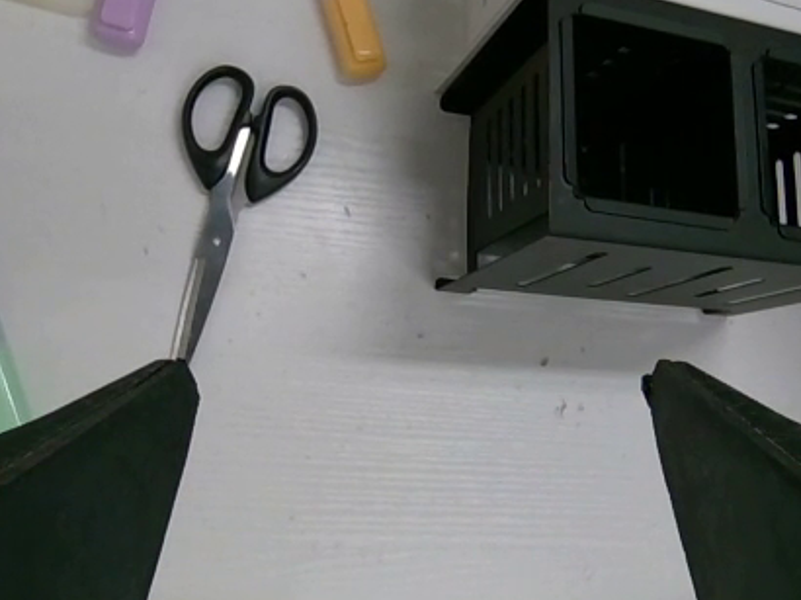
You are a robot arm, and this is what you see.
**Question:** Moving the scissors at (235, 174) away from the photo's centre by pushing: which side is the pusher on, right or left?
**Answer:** Right

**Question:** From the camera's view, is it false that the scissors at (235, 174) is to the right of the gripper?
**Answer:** Yes

